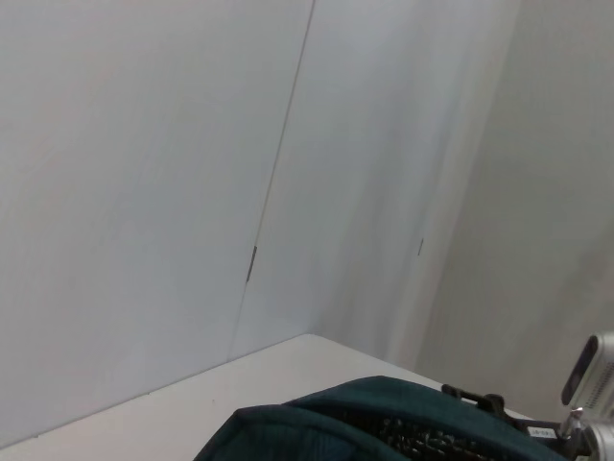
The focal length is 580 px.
further back: pixel (x=51, y=60) or pixel (x=141, y=368)	pixel (x=141, y=368)
pixel (x=141, y=368) to pixel (x=427, y=75) straight line	72.2 cm
farthest of pixel (x=427, y=75) and pixel (x=517, y=384)	pixel (x=517, y=384)
